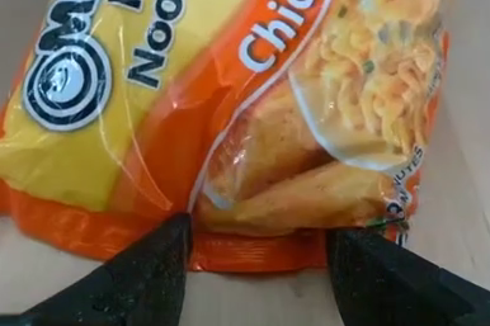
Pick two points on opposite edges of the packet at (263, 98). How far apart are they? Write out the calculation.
Physical size ≈ 10.8 cm
Endpoints: (9, 98), (437, 98)
Size in pixels = 437 - 9 = 428 px
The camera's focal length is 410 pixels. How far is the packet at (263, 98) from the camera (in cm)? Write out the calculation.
Distance = focal length × physical size / size in pixels = 410 × 10.8 / 428 = 10.3 cm
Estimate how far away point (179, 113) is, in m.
0.095
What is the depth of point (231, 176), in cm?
9.8
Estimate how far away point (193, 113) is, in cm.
9.5
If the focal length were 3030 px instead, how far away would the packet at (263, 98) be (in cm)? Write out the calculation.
Distance = focal length × physical size / size in pixels = 3030 × 10.8 / 428 = 76.5 cm
